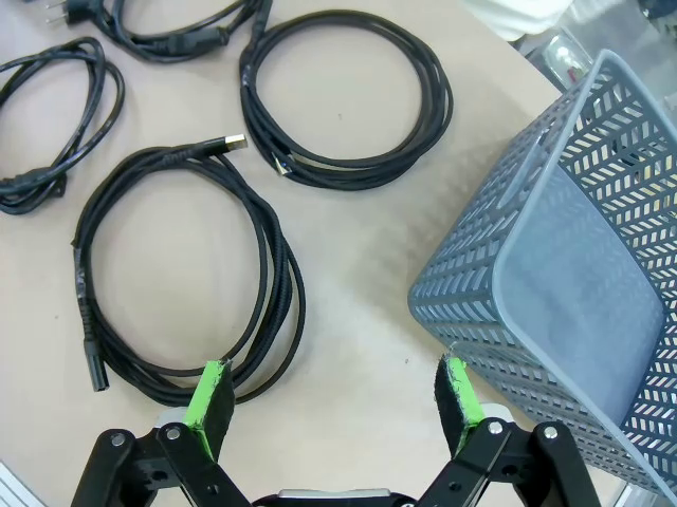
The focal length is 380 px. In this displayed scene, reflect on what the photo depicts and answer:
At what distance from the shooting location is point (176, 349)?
0.233 meters

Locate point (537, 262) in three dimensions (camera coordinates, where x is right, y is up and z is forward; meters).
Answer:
(0.167, -0.001, 0.289)

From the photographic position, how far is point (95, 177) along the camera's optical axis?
0.236m

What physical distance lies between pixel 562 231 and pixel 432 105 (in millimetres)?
159

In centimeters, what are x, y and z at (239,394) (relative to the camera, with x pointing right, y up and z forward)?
(-6.5, -8.8, 23.7)

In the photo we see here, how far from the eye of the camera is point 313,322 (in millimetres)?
253

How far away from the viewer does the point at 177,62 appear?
25.5 centimetres

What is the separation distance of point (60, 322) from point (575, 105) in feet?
1.164

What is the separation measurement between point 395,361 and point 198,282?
0.145 metres

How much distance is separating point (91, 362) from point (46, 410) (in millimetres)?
80

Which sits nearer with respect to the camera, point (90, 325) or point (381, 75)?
point (90, 325)

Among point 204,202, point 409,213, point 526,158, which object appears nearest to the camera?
point 526,158

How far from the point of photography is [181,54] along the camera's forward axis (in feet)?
0.811

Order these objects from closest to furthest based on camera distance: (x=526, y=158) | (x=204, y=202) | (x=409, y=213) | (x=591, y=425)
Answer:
(x=591, y=425)
(x=526, y=158)
(x=204, y=202)
(x=409, y=213)

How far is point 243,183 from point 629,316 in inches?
15.03

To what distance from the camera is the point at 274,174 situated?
262 millimetres

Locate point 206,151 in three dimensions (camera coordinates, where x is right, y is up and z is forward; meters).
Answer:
(-0.086, 0.072, 0.233)

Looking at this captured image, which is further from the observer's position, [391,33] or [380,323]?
[391,33]

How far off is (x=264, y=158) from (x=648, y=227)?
0.350m

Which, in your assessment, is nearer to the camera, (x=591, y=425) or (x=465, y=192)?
(x=591, y=425)

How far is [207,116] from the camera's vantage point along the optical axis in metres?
0.258

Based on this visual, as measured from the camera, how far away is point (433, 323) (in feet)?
0.790

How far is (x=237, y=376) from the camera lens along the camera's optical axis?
0.745ft
